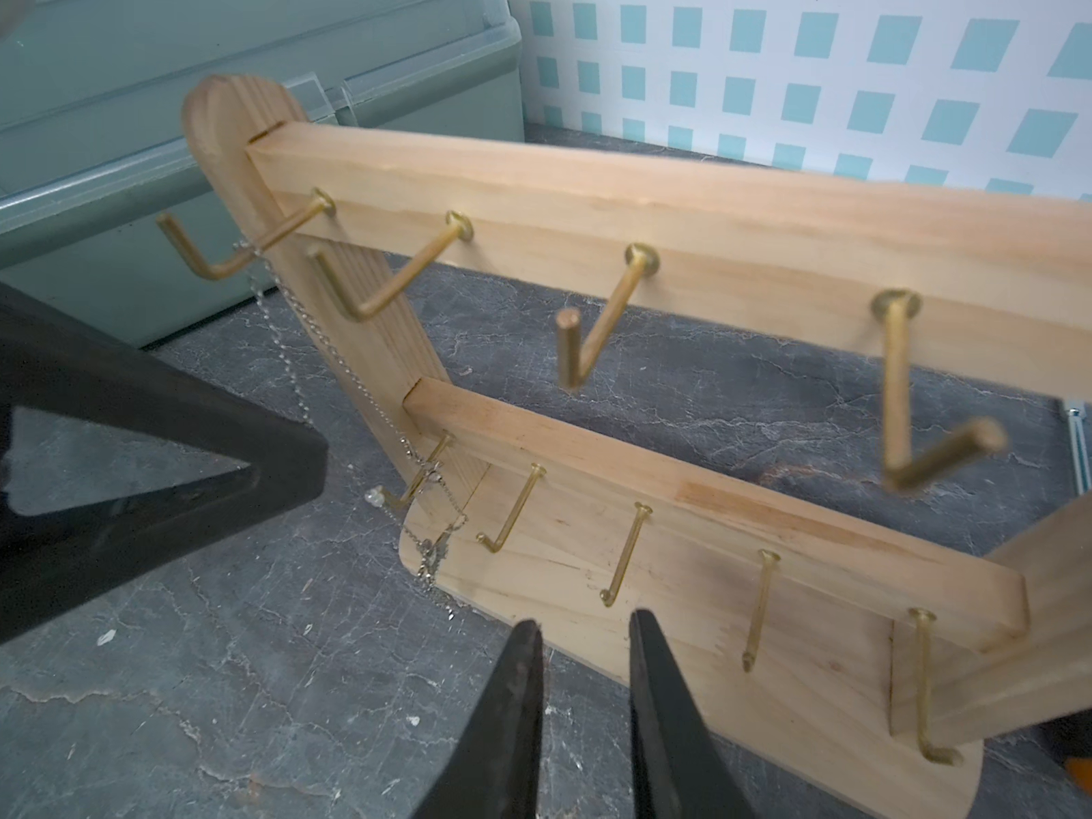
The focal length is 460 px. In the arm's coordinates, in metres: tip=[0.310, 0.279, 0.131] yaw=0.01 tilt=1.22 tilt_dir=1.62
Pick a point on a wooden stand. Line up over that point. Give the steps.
Wooden stand: pixel (1090, 302)
Spot straight below the gripper: (618, 753)
Gap right in the picture ≈ 0.072 m
Gap up in the picture ≈ 0.020 m
Picture right, in the arm's axes = (cos(yaw), sin(yaw)) = (cos(0.01), sin(0.01)) = (1.000, 0.010)
Picture up, in the arm's axes = (-sin(yaw), cos(yaw)) = (-0.010, 1.000)
Move = gap right · picture right + gap up · picture up = 0.072 · (1.000, 0.010) + 0.020 · (-0.010, 1.000) = (0.072, 0.021) m
Goal = tip + move = (0.310, 0.279) + (0.072, 0.021) = (0.382, 0.300) m
Distance to move = √(0.072² + 0.021²) = 0.075 m
Lined up before the move (within 0.02 m)? 0.075 ≥ 0.02, so no
